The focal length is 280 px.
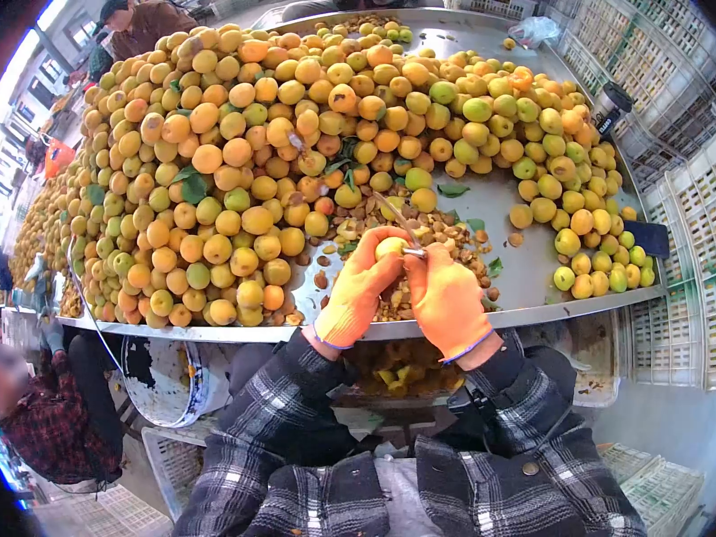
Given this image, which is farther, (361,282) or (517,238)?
(517,238)

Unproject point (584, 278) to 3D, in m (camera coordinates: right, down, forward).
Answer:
(0.404, 0.016, 0.368)

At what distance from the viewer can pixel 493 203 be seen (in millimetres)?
490

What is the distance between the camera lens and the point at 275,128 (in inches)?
15.32

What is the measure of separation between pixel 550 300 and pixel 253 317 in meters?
0.537

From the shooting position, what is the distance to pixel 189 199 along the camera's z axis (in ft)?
1.300

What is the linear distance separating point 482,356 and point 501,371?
0.030m

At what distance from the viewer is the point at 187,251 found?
1.247ft

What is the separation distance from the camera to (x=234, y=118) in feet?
1.159

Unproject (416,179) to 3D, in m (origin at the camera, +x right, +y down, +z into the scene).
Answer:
(0.104, -0.162, 0.471)

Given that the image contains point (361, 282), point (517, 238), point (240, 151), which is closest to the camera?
point (361, 282)

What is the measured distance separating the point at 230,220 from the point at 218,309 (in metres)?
0.145

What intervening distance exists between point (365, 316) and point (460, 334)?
4.18 inches

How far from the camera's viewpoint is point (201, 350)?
54.6cm

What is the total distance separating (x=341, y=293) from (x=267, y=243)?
0.202 meters

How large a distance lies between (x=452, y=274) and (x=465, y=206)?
0.275 meters

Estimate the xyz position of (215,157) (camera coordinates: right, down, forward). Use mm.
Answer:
(-225, -174, 364)

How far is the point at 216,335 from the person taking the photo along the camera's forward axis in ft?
1.374

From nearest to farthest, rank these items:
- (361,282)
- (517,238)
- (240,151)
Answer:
1. (361,282)
2. (240,151)
3. (517,238)

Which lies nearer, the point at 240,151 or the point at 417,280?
the point at 417,280

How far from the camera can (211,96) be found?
351 mm

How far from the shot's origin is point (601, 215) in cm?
36.7
